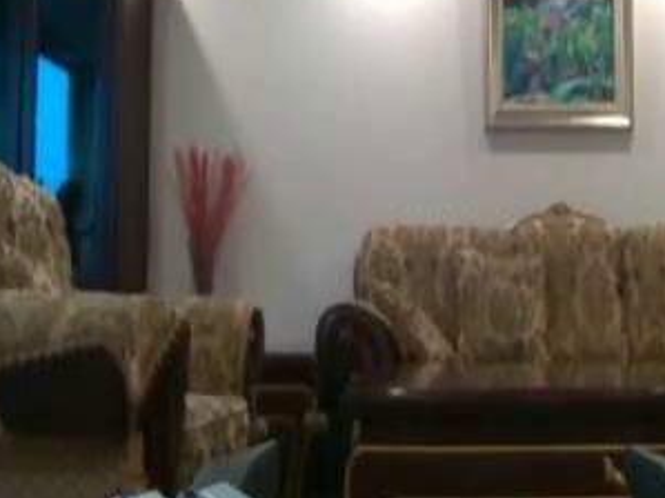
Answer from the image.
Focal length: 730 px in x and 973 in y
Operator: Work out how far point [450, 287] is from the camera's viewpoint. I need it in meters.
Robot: 3.379 m
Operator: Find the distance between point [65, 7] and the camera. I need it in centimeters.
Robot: 364.8 cm
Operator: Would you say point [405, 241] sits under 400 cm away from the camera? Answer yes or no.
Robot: Yes
